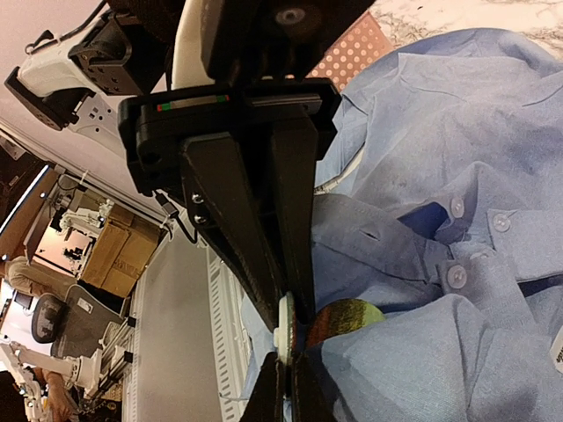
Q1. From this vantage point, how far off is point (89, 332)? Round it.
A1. 130 centimetres

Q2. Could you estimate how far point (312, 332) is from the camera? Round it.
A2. 12 centimetres

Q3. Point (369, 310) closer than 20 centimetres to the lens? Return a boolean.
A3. true

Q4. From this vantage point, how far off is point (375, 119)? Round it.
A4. 31 centimetres

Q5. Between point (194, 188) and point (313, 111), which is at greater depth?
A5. point (313, 111)

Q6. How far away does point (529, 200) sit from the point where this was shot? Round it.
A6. 16 centimetres

